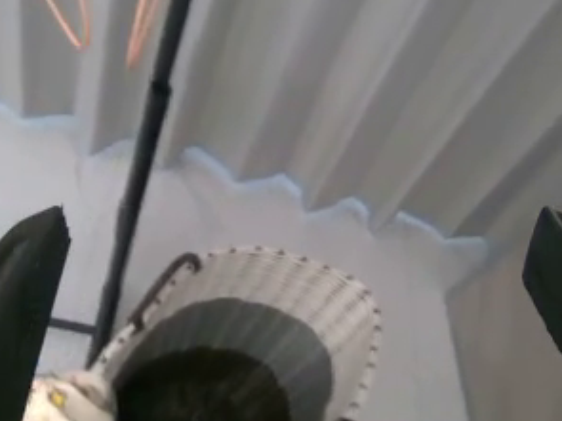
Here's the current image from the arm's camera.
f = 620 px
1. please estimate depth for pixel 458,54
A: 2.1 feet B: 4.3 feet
B
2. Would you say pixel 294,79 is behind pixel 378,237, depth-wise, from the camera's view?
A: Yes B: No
B
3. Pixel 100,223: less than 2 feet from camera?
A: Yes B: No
B
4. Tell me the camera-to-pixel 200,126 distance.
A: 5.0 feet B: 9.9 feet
A
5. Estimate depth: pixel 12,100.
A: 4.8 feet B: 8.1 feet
A
